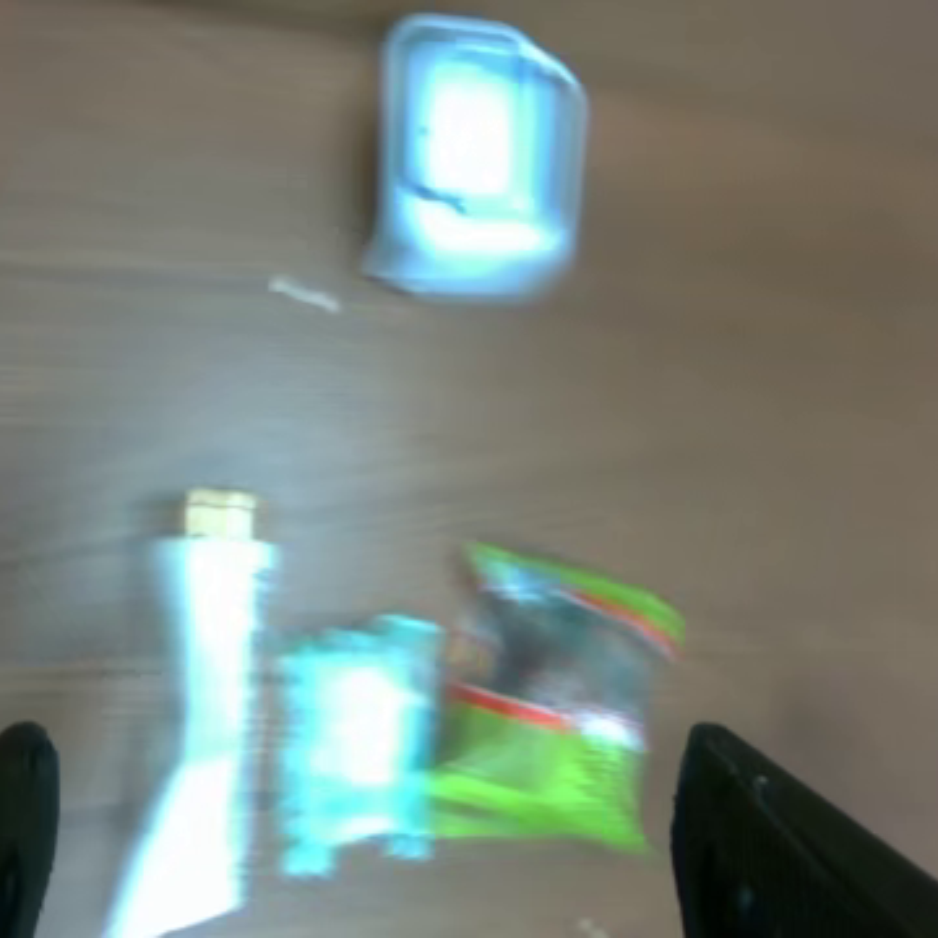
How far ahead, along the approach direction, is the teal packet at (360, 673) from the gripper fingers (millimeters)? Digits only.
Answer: 282
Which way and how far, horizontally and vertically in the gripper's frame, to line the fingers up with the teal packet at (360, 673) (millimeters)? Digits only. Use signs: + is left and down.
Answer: -3, 219
